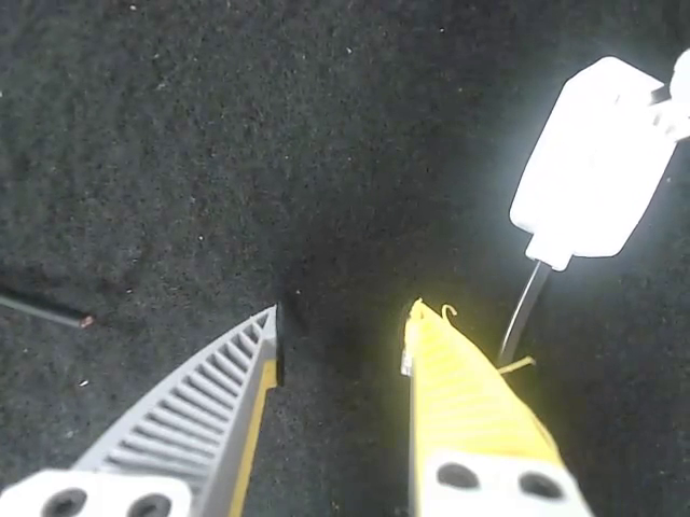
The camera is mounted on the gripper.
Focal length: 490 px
How far does the surface at (x=252, y=248) lie from the point of view of this shot, in cm? Approximately 14 centimeters
I'd like the distance from the camera to the surface at (x=551, y=463). Measure in cm. Approximately 8 centimeters
depth from camera for the surface at (x=252, y=422)
Measure in cm. Approximately 10 centimeters
Looking at this photo, is the surface at (x=153, y=25) farther from the camera than the surface at (x=421, y=362)? Yes
Check whether the distance from the camera to the surface at (x=610, y=294) is below 10 centimeters. No
Is the surface at (x=534, y=326) in excess of 7 centimeters from the lens? Yes
